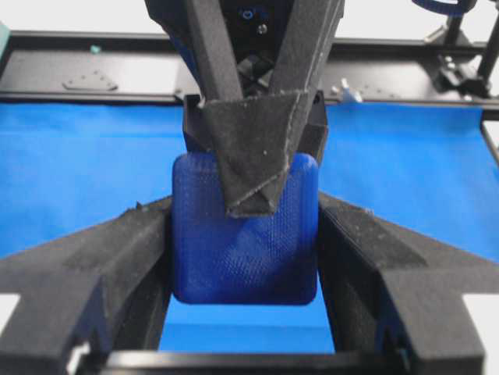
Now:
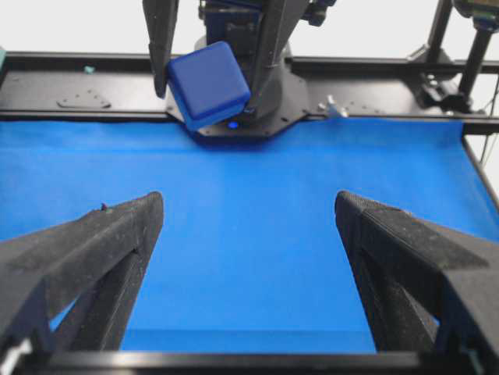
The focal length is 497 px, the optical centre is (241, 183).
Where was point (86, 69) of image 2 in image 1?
[93, 49]
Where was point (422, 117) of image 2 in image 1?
[439, 102]
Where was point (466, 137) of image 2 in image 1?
[485, 123]
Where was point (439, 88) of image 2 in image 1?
[457, 71]
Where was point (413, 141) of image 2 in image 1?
[429, 128]
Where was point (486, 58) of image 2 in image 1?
out of view
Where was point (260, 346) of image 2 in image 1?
[268, 341]
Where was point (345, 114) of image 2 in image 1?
[359, 98]
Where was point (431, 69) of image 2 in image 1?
[449, 51]
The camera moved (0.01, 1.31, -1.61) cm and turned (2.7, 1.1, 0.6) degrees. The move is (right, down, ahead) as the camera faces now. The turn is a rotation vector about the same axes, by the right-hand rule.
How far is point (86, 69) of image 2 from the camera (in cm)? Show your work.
Match in image 1: (93, 49)
Lens distortion: small
Without the rotation = (93, 49) rotated by (-2.7, -1.1, -0.6) degrees = (83, 75)
Disparity in y = 75 - 69 = 6 px, too small to triangulate
Depth by eye ~ 79.8 cm
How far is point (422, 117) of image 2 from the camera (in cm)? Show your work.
Match in image 1: (439, 102)
Lens distortion: small
Without the rotation = (439, 102) rotated by (-2.7, -1.1, -0.6) degrees = (426, 124)
Disparity in y = 124 - 117 = 7 px, too small to triangulate
Depth by eye ~ 68.7 cm
